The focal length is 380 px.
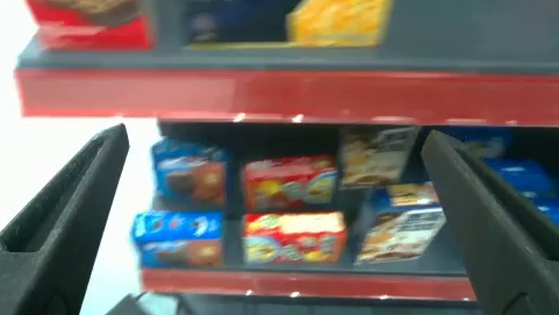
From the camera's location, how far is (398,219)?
0.519 m

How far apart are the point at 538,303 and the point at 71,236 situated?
0.101 m

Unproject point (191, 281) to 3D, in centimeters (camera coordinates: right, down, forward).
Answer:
(-13.8, 19.4, 57.8)

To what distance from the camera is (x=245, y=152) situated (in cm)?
58.0

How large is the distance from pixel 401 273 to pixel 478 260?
520 millimetres

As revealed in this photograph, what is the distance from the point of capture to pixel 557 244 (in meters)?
0.088

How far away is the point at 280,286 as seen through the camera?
1.959 feet

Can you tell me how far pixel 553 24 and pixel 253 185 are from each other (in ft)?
1.230

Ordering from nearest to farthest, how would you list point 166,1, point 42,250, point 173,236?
point 42,250 → point 166,1 → point 173,236

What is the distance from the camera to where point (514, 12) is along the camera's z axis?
362 millimetres

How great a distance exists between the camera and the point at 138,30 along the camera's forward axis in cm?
26.8

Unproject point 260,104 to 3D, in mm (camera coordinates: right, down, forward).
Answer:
(-15, -40, 285)

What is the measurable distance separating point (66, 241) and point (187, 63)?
0.677 ft

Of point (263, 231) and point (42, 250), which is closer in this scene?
point (42, 250)

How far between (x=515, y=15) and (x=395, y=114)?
16.5cm

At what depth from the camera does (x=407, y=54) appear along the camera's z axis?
0.971ft

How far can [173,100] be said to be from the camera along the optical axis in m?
0.281

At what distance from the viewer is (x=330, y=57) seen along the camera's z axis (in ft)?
0.916

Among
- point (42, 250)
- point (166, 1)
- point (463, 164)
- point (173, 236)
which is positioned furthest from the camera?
point (173, 236)

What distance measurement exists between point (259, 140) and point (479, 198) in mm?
493

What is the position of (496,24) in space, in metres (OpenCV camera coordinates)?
(0.185, -0.114, 0.343)

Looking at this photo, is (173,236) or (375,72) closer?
(375,72)

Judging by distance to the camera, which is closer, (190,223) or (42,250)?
(42,250)
